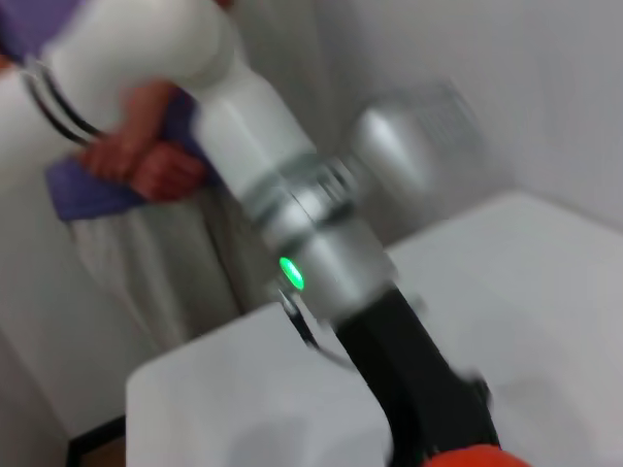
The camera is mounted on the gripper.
estimated depth of the surface at (619,152): 628 millimeters
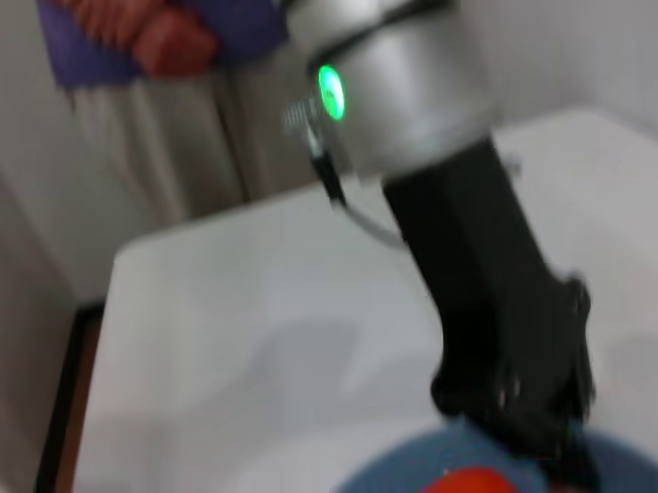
estimated depth of the surface at (524,160): 664 millimeters
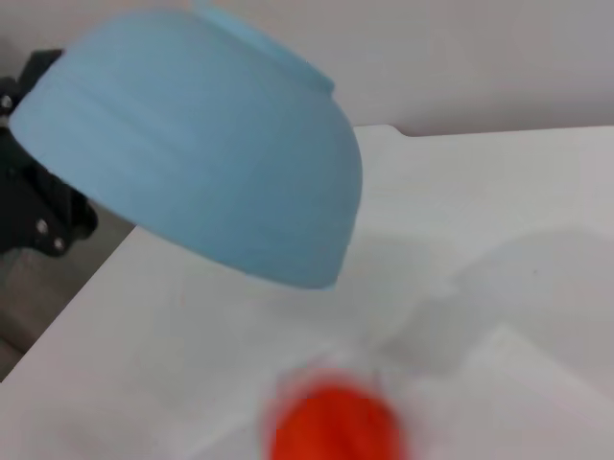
estimated depth of the surface at (265,361): 489 millimeters
